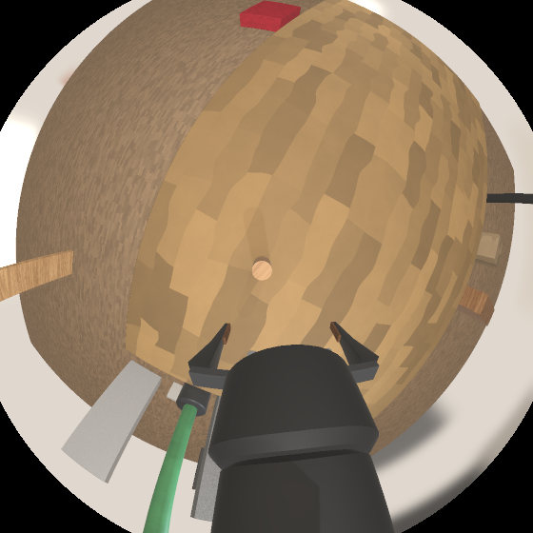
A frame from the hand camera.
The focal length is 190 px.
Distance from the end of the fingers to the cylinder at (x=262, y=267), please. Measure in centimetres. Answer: Roughly 14.4 cm
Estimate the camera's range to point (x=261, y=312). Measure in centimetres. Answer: Roughly 34.1 cm
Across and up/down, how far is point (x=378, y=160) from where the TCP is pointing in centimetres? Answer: Right: 21.1 cm, up: 21.7 cm
